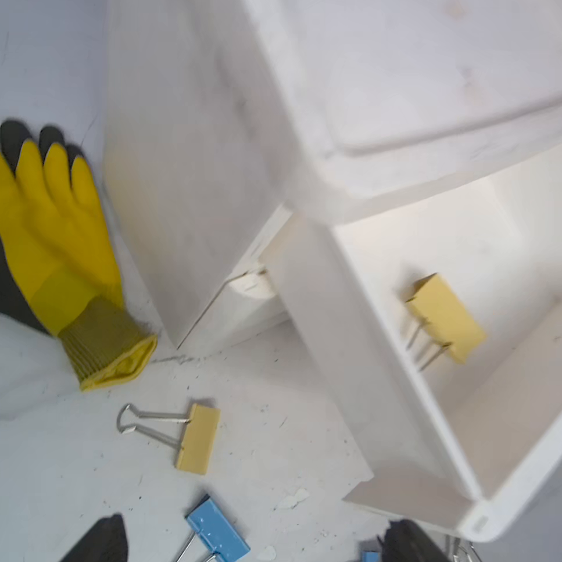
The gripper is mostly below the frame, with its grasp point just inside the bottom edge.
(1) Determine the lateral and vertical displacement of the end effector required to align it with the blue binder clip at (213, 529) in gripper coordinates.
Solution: 0.038 meters left, 0.195 meters down
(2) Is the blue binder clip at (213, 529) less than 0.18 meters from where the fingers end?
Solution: no
